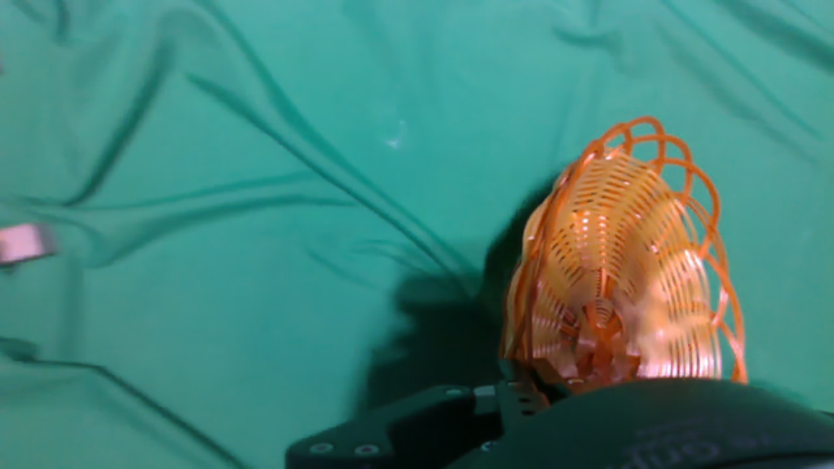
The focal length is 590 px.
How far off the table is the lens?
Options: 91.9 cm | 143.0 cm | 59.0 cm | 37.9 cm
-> 37.9 cm
